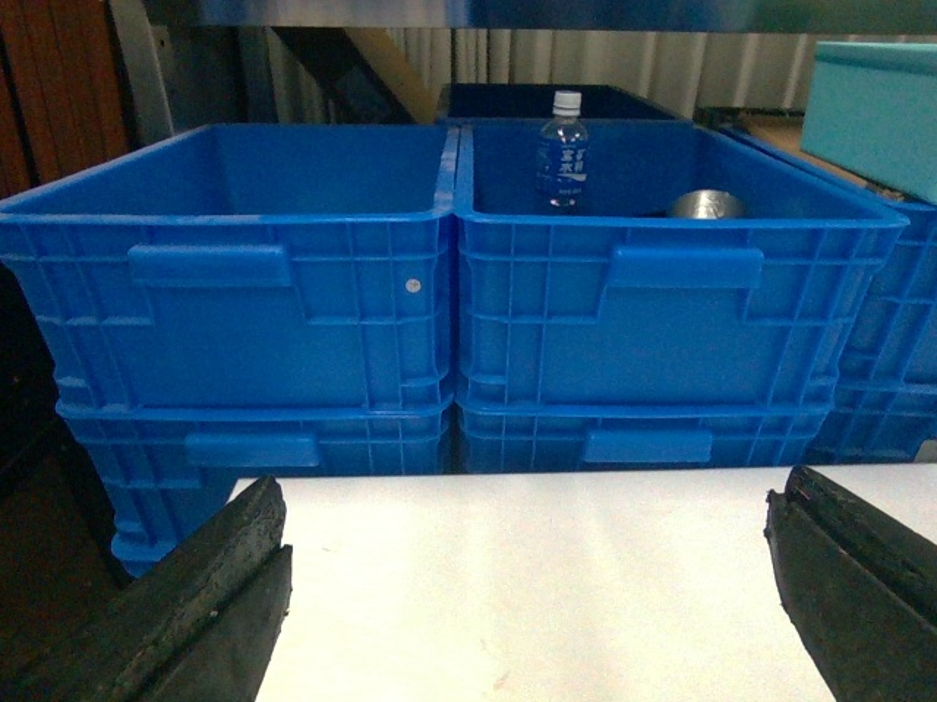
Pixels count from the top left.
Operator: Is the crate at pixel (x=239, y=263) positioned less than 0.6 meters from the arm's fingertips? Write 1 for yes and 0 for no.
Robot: 1
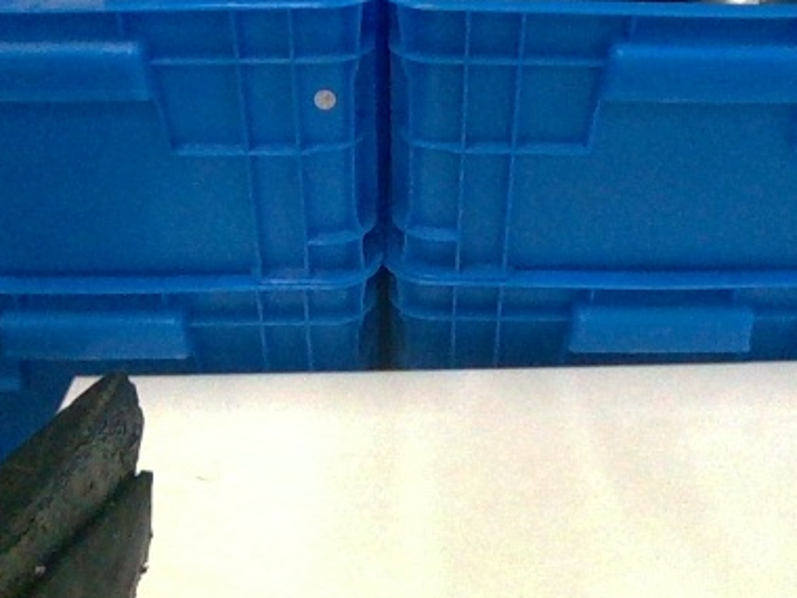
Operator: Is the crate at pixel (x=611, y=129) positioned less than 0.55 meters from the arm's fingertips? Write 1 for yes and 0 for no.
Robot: 1
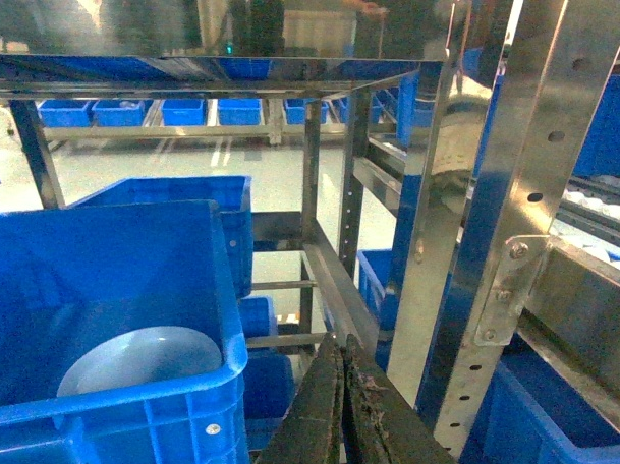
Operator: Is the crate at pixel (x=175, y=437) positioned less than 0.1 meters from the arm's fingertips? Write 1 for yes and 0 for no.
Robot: 0
